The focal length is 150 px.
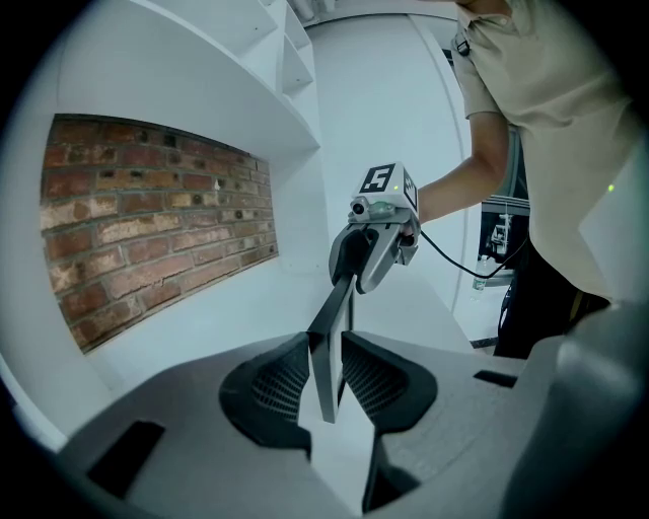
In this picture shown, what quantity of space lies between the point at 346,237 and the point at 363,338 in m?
0.168

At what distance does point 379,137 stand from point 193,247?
1001 mm

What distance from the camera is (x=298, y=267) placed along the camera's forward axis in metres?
0.685

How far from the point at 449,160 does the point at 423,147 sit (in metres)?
0.168

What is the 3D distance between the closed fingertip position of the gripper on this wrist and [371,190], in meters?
0.197

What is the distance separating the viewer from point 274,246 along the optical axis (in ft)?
2.616

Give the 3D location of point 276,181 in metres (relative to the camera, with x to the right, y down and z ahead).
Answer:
(-0.216, -0.329, 0.606)

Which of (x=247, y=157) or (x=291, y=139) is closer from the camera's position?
(x=291, y=139)

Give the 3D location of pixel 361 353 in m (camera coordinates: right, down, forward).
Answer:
(0.020, 0.054, 0.078)

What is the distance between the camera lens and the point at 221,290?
15.44 inches

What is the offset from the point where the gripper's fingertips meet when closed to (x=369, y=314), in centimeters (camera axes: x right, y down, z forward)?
(9.3, 7.9, 22.7)

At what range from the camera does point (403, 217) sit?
0.627 feet

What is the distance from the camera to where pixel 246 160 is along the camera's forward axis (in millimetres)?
566

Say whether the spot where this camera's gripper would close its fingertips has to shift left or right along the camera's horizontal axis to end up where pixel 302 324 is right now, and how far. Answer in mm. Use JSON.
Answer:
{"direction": "left", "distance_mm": 62}

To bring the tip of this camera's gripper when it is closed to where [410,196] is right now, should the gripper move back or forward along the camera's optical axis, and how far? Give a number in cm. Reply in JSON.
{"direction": "forward", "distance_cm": 8.2}

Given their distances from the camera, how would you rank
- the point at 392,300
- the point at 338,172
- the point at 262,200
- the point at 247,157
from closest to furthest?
the point at 392,300 < the point at 247,157 < the point at 262,200 < the point at 338,172

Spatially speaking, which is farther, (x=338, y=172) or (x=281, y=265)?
(x=338, y=172)

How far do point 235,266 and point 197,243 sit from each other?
17.9cm

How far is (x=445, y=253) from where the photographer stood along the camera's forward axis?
2.489 feet

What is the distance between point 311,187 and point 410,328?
569 millimetres

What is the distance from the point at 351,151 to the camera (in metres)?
0.757

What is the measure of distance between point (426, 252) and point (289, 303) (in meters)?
0.785

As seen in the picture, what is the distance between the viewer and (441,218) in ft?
2.369

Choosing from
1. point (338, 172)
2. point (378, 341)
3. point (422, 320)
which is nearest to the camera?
point (378, 341)

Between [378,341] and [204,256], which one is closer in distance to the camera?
[378,341]

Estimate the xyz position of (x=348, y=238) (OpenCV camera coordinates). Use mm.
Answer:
(34, -30, 233)

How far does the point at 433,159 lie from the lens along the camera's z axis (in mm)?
655
